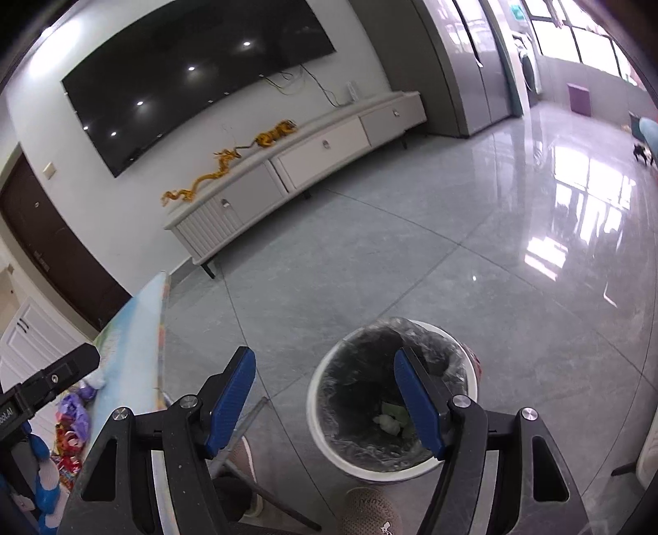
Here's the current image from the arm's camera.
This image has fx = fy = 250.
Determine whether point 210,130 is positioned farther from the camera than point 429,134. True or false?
false
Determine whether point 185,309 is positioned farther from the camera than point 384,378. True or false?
true
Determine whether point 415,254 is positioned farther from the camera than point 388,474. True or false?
true
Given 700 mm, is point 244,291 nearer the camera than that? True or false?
false
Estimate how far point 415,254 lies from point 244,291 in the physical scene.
roughly 742 mm
